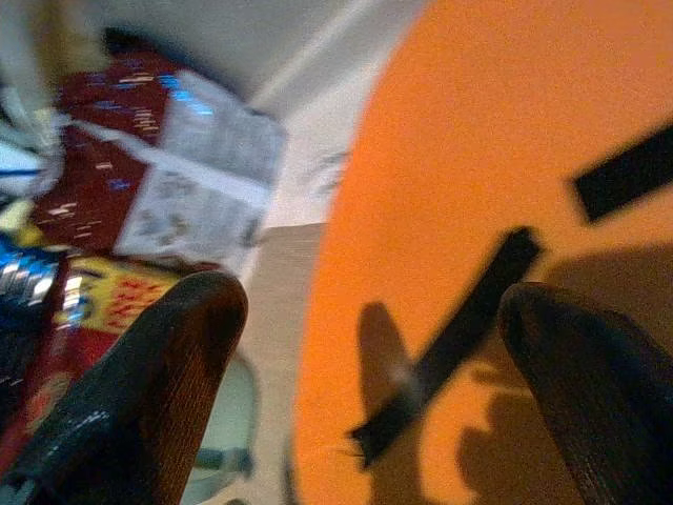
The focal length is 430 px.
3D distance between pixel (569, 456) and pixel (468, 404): 0.051 metres.
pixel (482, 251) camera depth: 0.145 metres.
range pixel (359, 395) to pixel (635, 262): 0.109 metres.
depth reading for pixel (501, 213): 0.144 metres.
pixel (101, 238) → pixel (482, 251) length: 0.299 metres.
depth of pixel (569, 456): 0.077 metres.
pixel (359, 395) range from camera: 0.172 metres.
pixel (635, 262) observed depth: 0.105 metres.
